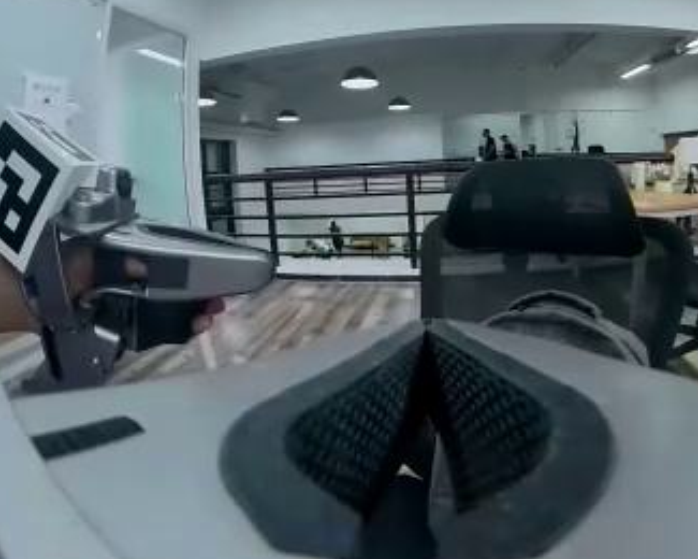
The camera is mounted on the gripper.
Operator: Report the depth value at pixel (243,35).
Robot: around 2.52 meters
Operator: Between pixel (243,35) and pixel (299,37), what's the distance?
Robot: around 0.62 meters
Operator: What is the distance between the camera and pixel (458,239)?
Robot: around 0.61 meters
